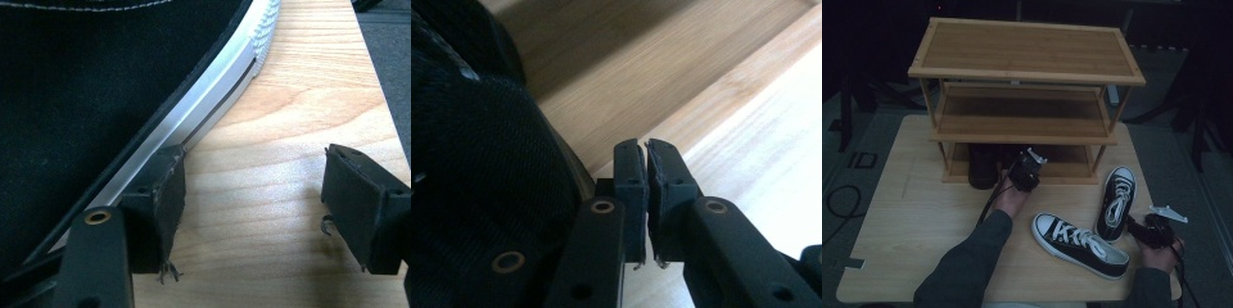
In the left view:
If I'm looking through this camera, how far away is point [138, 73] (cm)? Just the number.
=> 9.9
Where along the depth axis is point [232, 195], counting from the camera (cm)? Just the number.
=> 10.9
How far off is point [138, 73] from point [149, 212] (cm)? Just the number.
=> 5.4
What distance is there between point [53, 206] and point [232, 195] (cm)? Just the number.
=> 6.0
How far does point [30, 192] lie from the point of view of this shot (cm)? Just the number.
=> 9.1
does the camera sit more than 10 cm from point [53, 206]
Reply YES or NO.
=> NO.
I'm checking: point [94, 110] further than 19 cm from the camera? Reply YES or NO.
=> NO.
